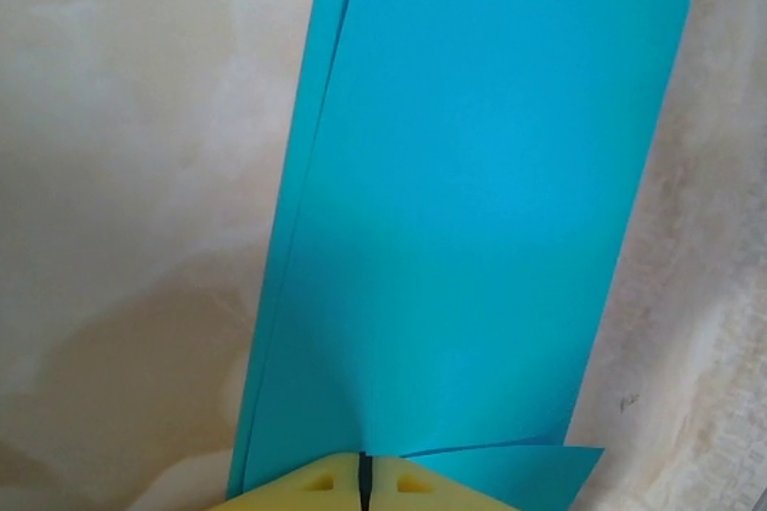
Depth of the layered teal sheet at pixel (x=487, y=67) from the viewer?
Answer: 9.4 cm or so.
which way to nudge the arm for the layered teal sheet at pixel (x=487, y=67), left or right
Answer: My answer: right.
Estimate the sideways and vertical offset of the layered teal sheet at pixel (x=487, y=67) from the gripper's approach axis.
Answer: Go 2.0 cm right and 6.2 cm up.
